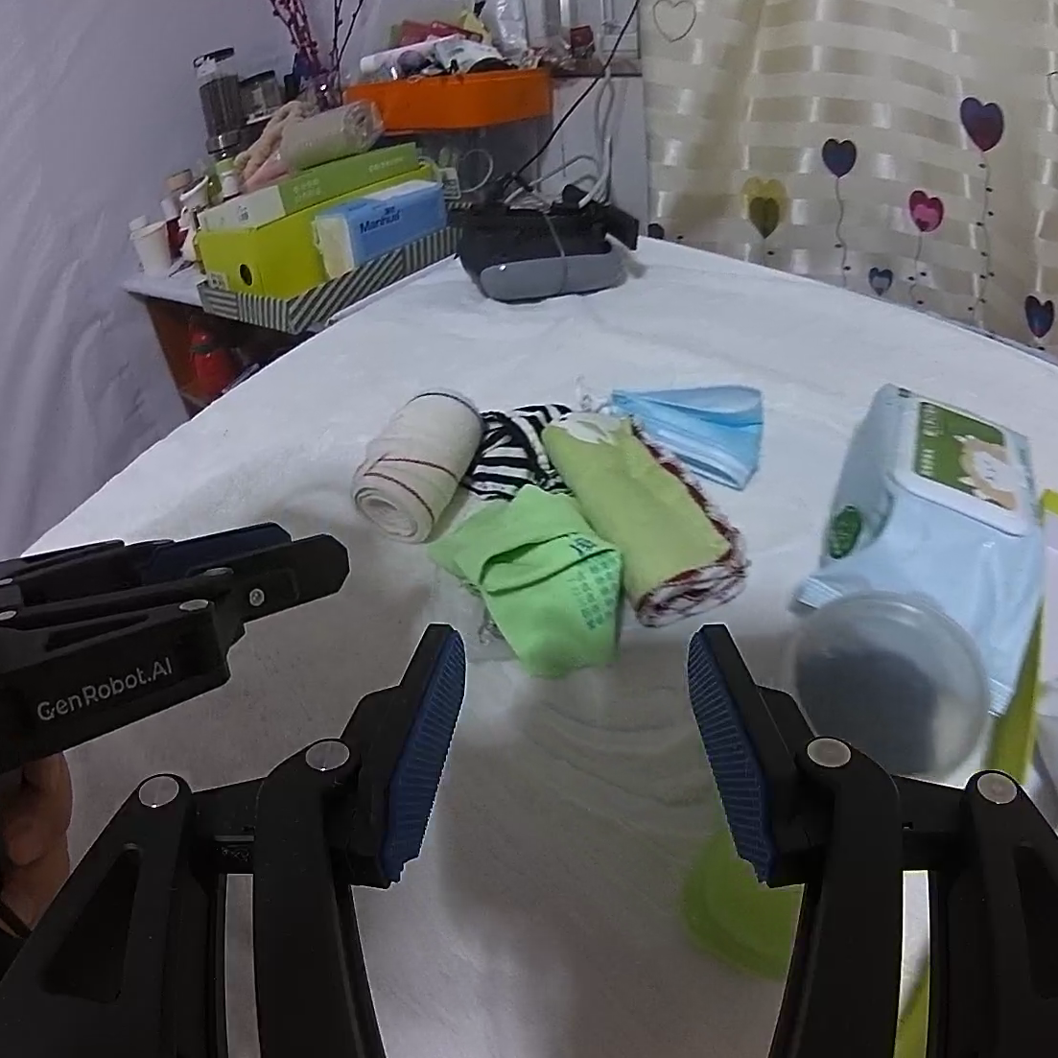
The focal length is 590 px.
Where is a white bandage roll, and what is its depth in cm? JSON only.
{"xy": [411, 469], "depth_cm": 26.3}
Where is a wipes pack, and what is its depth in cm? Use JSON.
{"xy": [934, 512], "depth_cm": 18.6}
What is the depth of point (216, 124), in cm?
79.8
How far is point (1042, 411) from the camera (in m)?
0.346
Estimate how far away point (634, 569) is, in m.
0.224
